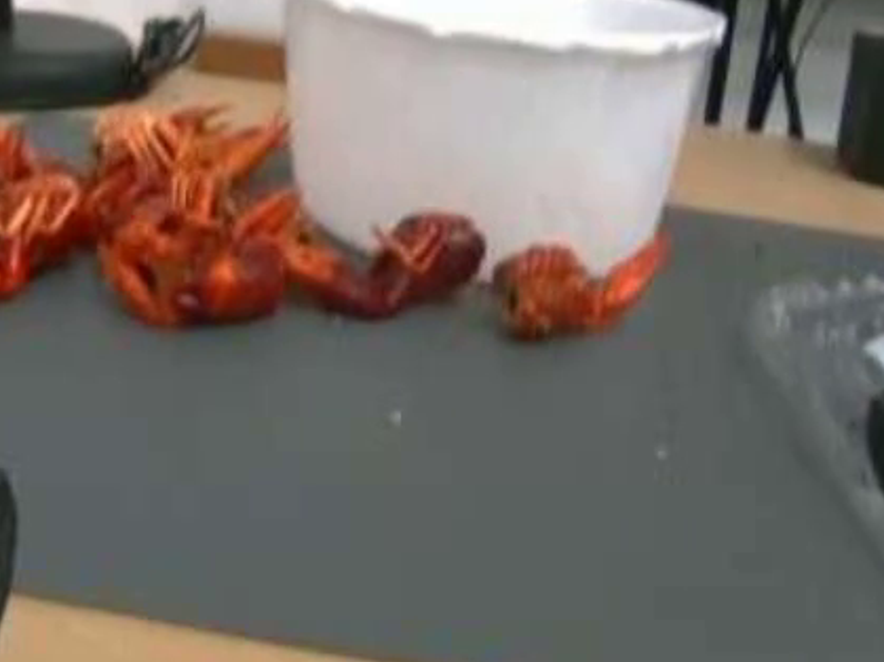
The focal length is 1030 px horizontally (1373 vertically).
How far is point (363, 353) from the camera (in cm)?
39.1
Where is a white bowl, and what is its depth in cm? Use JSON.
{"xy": [515, 95], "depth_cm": 41.6}
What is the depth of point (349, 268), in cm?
41.9
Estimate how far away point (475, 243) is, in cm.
42.9
